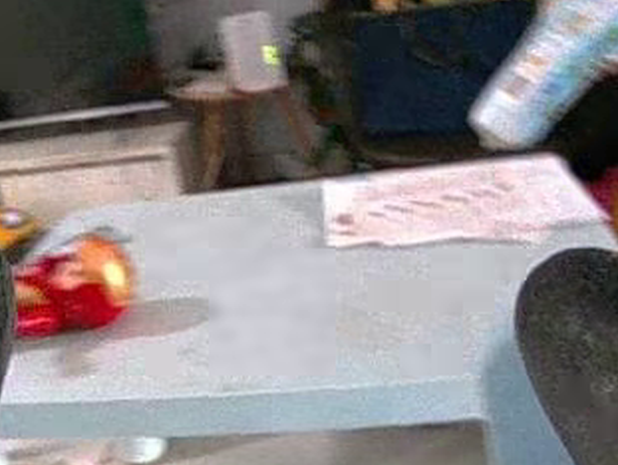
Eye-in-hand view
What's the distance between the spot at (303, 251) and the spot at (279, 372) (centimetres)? I get 23.8 centimetres.
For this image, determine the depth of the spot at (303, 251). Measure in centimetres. It's 95.7 centimetres away.
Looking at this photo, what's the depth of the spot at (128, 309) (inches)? The depth is 34.7 inches.
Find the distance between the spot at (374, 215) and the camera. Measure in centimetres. 101.1 centimetres.
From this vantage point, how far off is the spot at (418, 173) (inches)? It's roughly 43.5 inches from the lens.
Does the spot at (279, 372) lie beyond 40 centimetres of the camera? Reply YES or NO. YES
